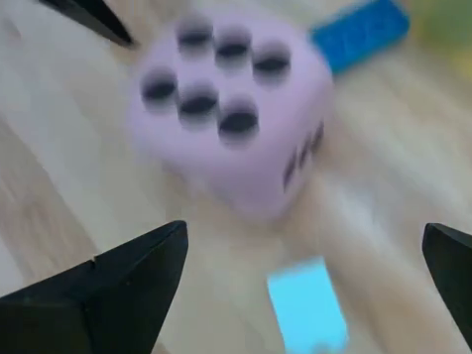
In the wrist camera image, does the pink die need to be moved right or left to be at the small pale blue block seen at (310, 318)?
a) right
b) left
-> a
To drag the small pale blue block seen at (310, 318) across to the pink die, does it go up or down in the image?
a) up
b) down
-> a
